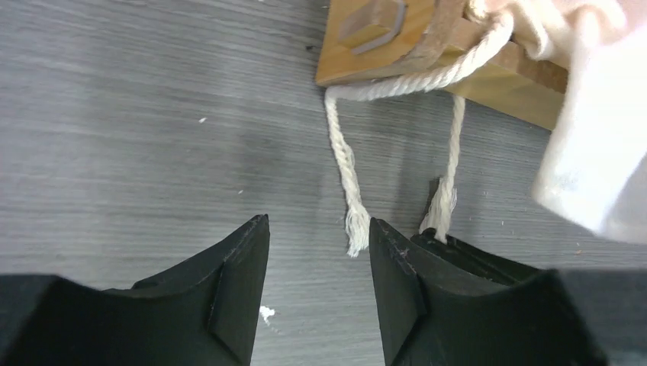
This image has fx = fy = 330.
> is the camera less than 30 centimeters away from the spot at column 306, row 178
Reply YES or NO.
YES.
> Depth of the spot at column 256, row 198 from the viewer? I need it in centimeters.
About 19.9 centimeters.
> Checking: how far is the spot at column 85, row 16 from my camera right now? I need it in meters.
About 0.155 meters.
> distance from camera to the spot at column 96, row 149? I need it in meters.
About 0.167 meters.
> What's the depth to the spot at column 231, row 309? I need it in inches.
About 3.5 inches.
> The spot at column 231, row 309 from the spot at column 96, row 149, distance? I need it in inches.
About 5.2 inches.
